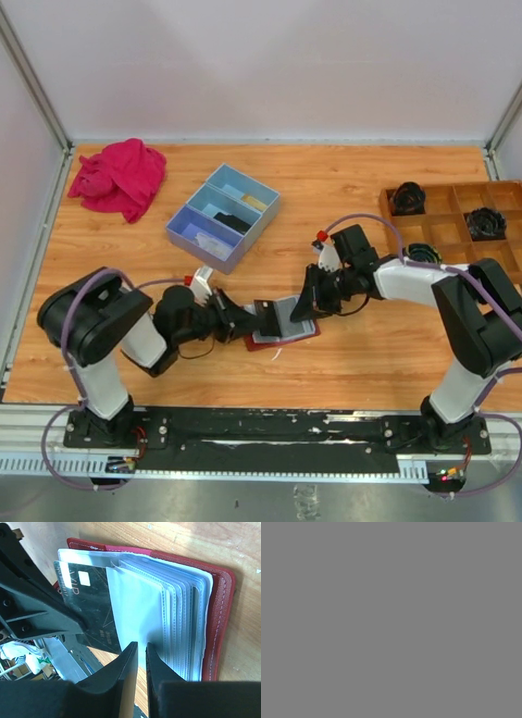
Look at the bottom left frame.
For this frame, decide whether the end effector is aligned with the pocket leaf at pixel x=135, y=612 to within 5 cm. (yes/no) yes
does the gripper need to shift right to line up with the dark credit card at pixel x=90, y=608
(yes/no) no
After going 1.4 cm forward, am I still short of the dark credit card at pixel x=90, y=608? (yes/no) yes
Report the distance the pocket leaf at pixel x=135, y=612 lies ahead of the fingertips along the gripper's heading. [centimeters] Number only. 1.4
